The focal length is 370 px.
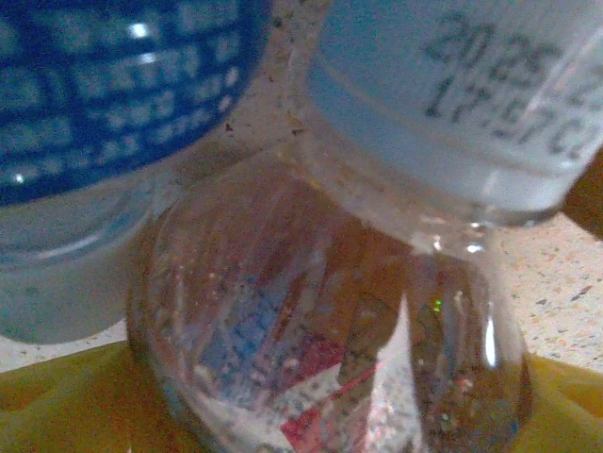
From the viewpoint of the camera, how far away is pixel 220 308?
6.7 centimetres

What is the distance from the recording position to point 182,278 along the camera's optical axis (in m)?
0.07

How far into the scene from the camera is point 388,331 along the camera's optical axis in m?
0.07

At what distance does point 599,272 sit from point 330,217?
7.9cm

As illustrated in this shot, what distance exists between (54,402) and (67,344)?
0.11 meters

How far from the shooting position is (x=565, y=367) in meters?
0.07

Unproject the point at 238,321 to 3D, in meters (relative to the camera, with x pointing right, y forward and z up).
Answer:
(-0.011, 0.066, -0.017)

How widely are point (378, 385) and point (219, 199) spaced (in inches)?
1.88

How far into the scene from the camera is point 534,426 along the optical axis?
0.213 feet

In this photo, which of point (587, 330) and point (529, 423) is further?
point (587, 330)

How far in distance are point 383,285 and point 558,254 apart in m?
0.06

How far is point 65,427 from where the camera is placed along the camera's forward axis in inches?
2.42

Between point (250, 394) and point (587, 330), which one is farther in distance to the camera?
point (587, 330)

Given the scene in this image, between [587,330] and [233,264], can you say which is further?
[587,330]

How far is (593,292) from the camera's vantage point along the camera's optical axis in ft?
0.33

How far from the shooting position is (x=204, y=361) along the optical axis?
6.5 centimetres

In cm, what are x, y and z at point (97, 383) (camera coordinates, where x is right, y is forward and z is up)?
(-4.0, 7.1, -3.1)

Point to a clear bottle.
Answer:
(330, 320)
